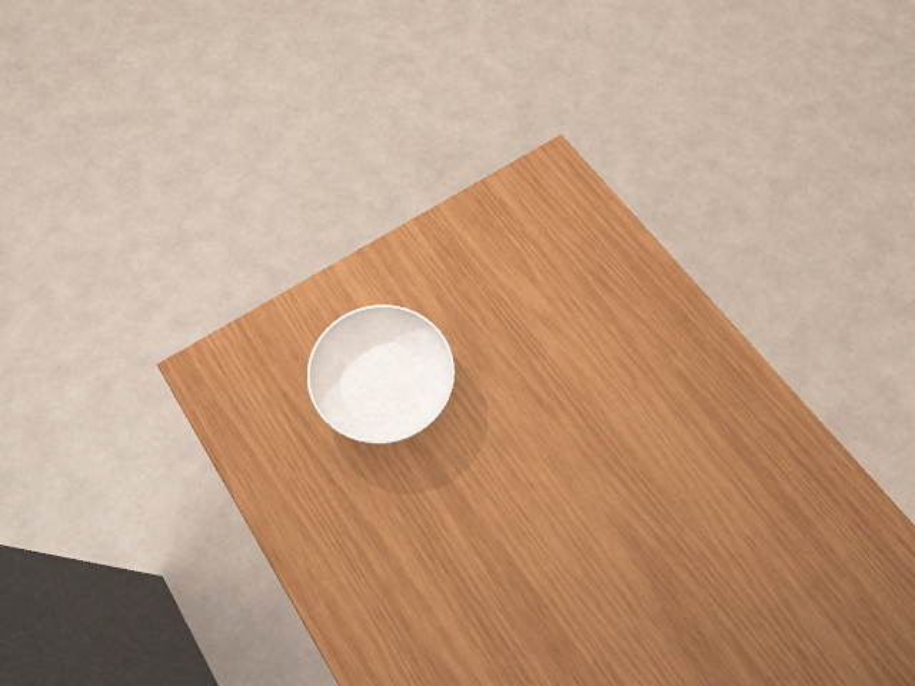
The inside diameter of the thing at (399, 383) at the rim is 15.0 cm.
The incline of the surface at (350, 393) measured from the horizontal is 0°.
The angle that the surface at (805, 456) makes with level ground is 0°.
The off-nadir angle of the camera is 22°.
